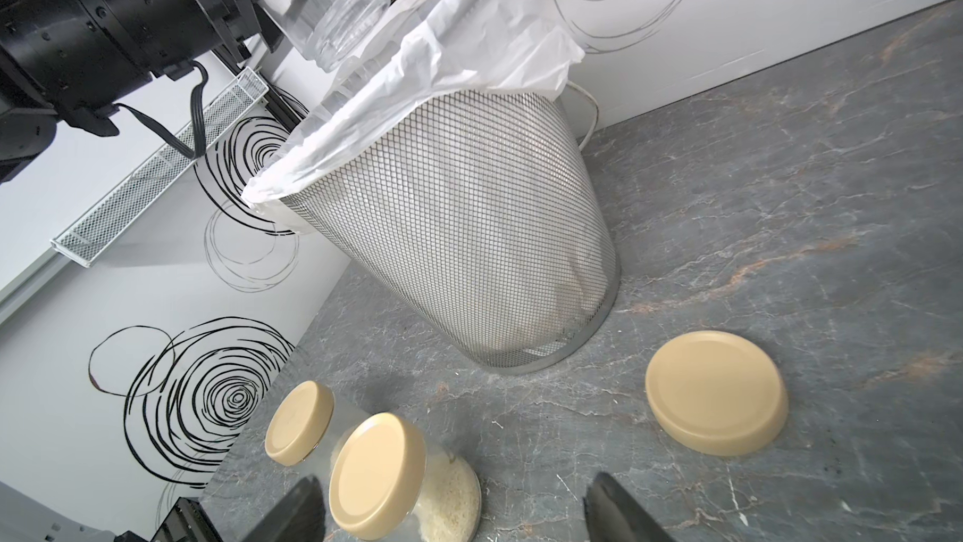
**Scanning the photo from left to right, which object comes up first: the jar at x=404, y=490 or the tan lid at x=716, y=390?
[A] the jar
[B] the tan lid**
A

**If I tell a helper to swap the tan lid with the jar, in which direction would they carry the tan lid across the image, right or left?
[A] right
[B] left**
B

